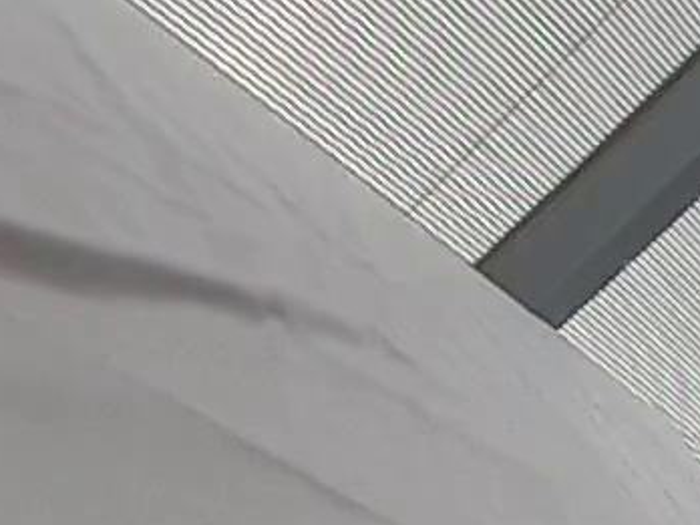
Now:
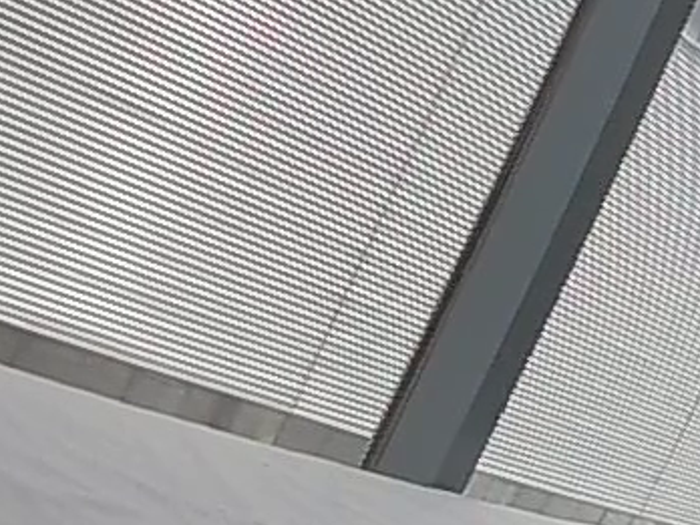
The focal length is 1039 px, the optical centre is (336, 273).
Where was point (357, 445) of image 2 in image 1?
[461, 261]
